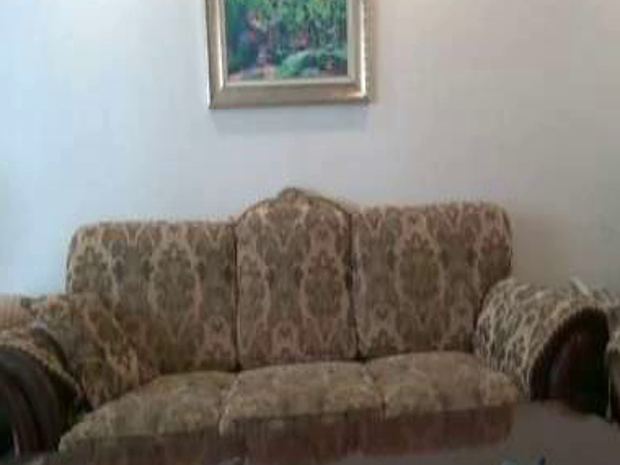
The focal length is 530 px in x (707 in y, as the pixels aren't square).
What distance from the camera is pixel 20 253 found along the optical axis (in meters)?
2.74

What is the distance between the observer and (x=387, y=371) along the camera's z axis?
212.4 centimetres

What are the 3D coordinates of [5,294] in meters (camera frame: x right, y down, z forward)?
(-1.527, 0.238, 2.732)

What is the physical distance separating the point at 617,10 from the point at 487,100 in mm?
802

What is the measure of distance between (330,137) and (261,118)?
358mm

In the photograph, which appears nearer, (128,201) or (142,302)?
(142,302)

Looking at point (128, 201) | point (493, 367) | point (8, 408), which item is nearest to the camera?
point (8, 408)

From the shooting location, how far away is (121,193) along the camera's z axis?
2.76 m

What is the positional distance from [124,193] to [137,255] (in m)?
0.41

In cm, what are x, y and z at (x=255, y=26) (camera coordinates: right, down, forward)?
(-27.1, -76.5, 276.2)

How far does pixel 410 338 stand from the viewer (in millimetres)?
2401

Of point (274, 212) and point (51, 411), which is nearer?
point (51, 411)

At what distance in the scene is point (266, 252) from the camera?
248.2cm

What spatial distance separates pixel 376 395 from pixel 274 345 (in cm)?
64.7

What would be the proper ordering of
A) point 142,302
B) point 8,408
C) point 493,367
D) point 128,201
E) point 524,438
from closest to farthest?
point 524,438
point 8,408
point 493,367
point 142,302
point 128,201

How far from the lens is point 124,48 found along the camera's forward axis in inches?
108.34

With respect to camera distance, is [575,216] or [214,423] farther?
[575,216]

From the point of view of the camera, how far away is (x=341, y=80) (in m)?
2.80

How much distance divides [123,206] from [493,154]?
6.335ft

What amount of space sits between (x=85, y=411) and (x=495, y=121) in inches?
86.92

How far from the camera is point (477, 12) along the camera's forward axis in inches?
110.77

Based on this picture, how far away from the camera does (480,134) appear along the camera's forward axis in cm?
281.8

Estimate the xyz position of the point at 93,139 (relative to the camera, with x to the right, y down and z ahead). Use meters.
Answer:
(-1.076, -0.342, 2.751)
